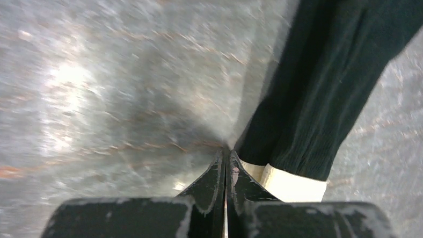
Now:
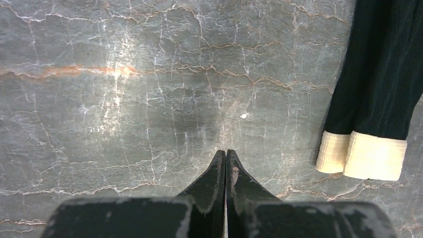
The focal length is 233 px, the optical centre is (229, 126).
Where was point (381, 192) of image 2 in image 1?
hidden
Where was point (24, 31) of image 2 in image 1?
out of view
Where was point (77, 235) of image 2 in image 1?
on the gripper
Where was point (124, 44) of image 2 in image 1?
out of view
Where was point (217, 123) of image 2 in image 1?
hidden
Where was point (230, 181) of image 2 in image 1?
on the gripper
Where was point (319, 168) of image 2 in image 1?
hidden
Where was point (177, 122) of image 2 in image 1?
hidden
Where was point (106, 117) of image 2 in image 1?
out of view
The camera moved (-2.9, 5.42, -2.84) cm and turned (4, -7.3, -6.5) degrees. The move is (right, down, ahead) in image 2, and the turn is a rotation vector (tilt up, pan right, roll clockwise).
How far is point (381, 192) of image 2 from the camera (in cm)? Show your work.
Match in image 1: hidden, so can't triangulate
Depth by eye ≈ 23.3 cm
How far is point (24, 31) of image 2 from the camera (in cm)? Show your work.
Match in image 1: out of view, so can't triangulate
Depth by eye ≈ 13.1 cm
